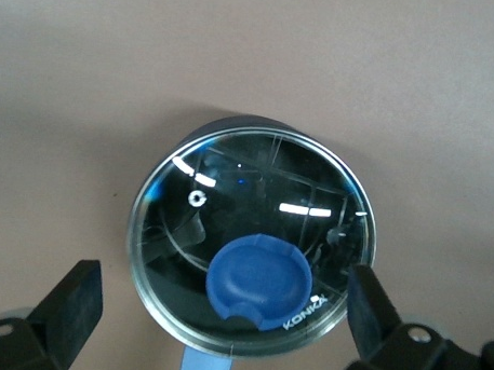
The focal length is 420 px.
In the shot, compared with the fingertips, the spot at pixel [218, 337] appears lower.
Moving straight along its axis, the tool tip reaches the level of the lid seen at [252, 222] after 6.0 inches.
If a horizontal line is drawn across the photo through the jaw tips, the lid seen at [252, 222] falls above it.
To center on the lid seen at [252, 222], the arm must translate right.
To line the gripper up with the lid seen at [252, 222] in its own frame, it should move 0.4 inches to the right and 0.9 inches down.
